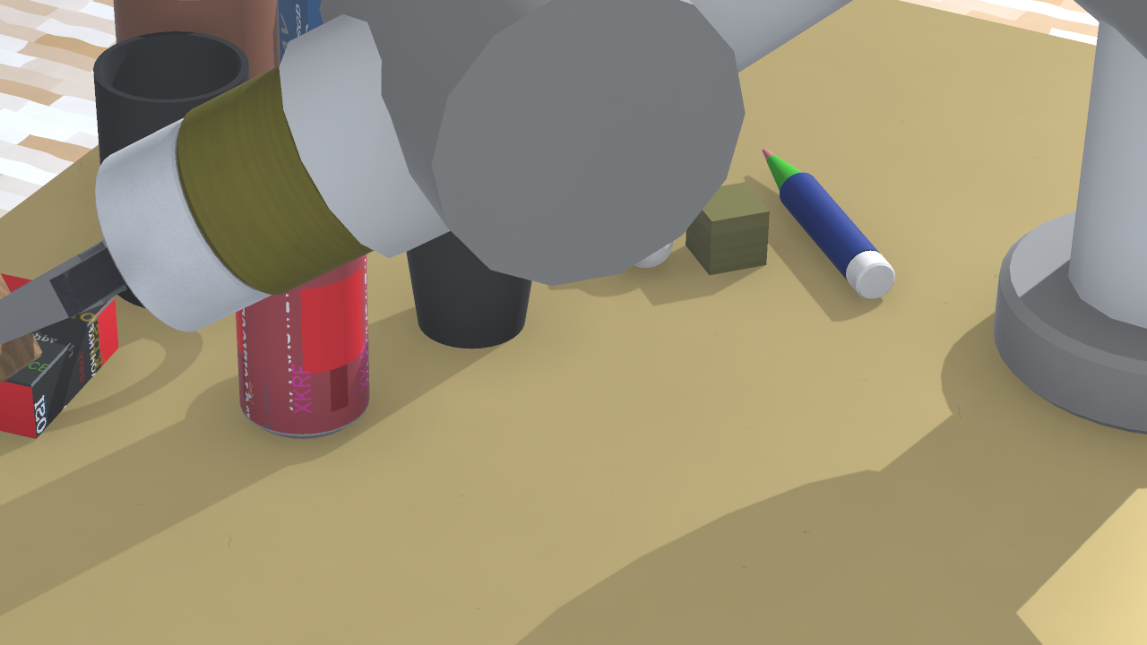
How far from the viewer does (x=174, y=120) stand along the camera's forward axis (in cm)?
126.8

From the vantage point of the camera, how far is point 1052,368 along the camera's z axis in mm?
1256

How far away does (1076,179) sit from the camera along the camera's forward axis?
143.1cm

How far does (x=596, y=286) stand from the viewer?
1342mm

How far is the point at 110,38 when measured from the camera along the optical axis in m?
2.936

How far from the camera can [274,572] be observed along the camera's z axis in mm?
1161

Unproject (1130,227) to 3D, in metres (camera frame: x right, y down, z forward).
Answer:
(0.225, -0.038, 1.236)

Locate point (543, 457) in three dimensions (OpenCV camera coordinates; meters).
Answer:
(-0.012, 0.054, 1.230)

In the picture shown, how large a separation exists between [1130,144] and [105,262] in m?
0.432

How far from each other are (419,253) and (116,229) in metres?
0.271

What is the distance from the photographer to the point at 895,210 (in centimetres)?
140.3

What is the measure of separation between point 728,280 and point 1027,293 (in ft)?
0.462

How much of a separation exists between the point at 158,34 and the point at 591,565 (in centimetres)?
32.1

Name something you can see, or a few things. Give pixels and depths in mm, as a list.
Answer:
- cube (730, 231): 1343 mm

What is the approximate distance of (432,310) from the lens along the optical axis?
1.291m

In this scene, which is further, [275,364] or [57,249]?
[57,249]

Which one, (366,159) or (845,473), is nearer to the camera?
(366,159)

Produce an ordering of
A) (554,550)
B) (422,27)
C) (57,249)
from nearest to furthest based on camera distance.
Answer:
(422,27), (554,550), (57,249)
